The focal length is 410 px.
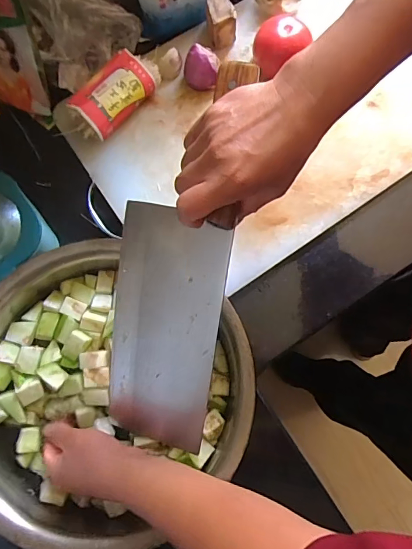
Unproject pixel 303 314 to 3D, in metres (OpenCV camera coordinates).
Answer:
(0.120, 0.050, 0.509)

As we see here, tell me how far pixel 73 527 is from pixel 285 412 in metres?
1.12

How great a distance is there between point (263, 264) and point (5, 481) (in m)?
0.35

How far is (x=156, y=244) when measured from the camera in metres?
0.38

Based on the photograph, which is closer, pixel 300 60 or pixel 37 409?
pixel 300 60

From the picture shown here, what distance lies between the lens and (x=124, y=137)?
0.54 m

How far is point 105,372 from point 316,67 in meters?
0.33

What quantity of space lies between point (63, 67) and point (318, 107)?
0.39 metres

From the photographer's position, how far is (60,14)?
0.49 metres

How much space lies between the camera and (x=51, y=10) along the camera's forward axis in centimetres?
48.6

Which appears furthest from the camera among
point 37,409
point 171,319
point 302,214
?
point 302,214

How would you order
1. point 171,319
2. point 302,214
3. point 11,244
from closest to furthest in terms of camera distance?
point 171,319, point 11,244, point 302,214

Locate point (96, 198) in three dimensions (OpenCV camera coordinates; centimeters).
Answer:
(-13.9, -9.7, 53.1)

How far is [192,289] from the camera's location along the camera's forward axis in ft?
1.20

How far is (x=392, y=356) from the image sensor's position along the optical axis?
1.20 metres

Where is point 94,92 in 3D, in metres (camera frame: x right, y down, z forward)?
(-0.139, -0.227, 0.518)

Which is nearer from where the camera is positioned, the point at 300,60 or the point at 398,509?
the point at 300,60

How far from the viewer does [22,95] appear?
54.1 centimetres

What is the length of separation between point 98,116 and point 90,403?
13.43 inches

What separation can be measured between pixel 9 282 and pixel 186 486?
25.6 centimetres

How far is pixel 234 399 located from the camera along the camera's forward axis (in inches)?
16.41

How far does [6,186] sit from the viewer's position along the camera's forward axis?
1.573 feet

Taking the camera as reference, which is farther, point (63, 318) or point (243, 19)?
point (243, 19)
